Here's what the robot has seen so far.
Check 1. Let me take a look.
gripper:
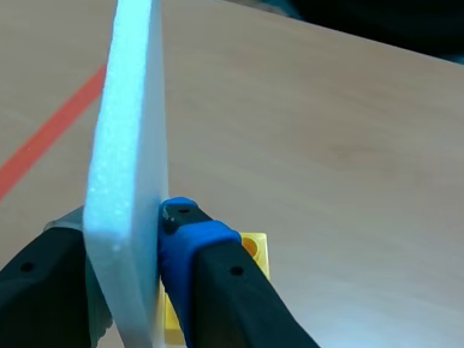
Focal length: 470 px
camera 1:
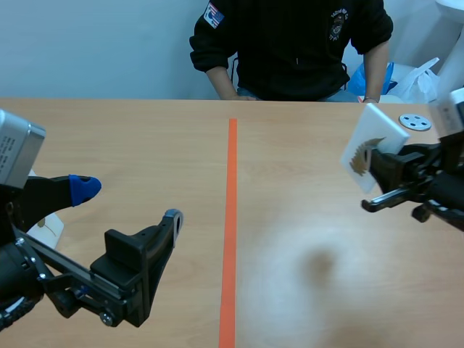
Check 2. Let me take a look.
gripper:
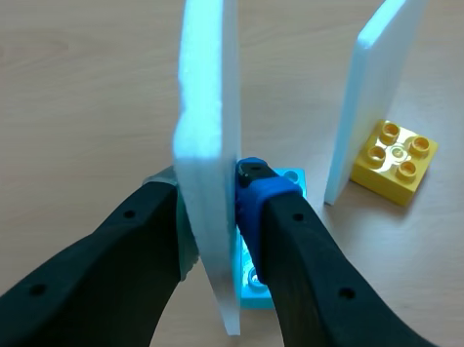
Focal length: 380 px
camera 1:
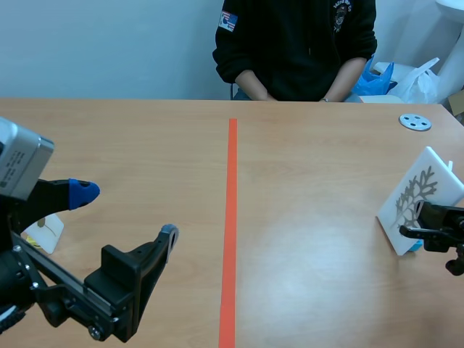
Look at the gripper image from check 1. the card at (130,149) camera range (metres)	0.076
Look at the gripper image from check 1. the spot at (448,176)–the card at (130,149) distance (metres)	0.377
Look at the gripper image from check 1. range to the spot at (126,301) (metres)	0.083
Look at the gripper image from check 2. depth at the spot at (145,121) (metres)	0.257
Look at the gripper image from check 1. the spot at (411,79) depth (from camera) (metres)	0.490
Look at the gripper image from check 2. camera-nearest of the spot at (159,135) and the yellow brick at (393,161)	yellow brick at (393,161)
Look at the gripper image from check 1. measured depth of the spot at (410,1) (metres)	0.713
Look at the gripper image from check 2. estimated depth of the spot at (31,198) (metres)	0.243
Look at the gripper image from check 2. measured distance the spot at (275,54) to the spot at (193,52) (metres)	0.204
